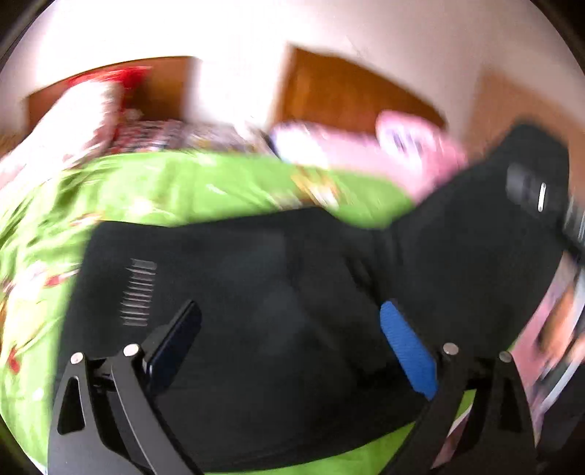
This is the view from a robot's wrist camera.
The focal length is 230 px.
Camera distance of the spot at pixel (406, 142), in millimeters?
1322 mm.

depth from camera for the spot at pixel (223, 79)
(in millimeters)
1178 mm.

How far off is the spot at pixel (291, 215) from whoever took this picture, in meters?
0.299 m.

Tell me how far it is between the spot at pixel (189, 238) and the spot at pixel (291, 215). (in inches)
5.3 in.

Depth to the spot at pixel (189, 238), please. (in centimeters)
22.5 cm.

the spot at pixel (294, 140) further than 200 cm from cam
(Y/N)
N.

